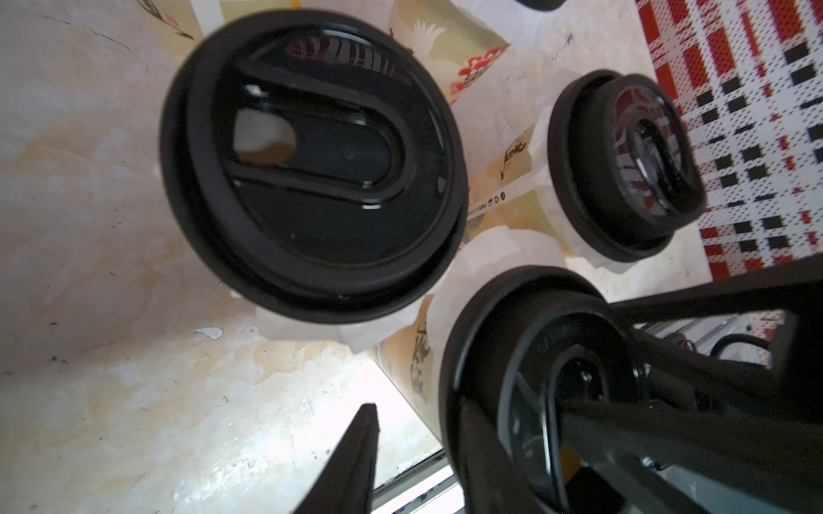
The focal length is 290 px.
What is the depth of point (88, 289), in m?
0.190
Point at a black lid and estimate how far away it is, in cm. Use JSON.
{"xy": [327, 231], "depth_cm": 7.2}
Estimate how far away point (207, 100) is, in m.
0.061
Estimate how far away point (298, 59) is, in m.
0.073
